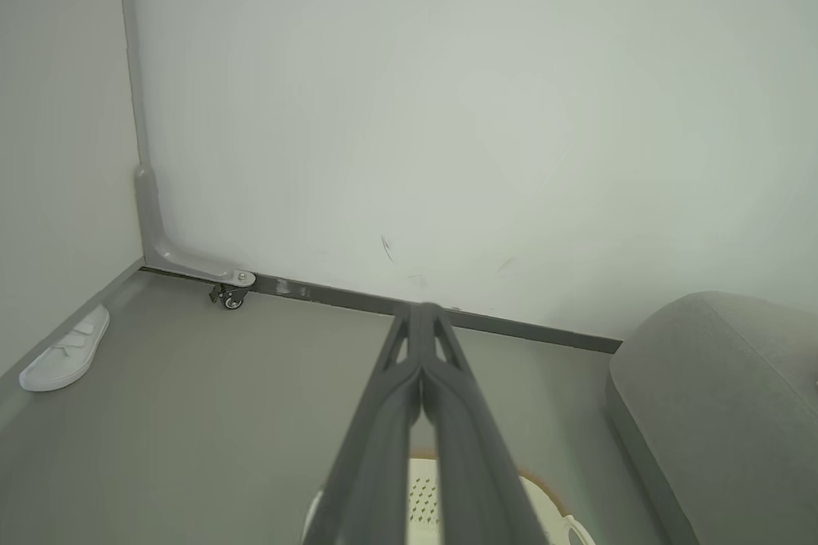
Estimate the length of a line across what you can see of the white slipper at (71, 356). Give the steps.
Physical size ~ 6.0 cm
Edges: (58, 341), (84, 372)
Size in the image = sqrt((84 - 58)**2 + (372 - 341)**2) = 40 px
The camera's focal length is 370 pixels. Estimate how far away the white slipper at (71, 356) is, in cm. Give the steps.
Distance = focal length * physical size / size in the image = 370 * 6.0 / 40 = 55.5 cm
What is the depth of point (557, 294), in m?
0.841
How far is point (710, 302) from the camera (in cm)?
57.6
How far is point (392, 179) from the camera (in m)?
0.682
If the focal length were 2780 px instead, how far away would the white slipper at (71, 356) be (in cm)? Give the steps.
Distance = focal length * physical size / size in the image = 2780 * 6.0 / 40 = 417.0 cm
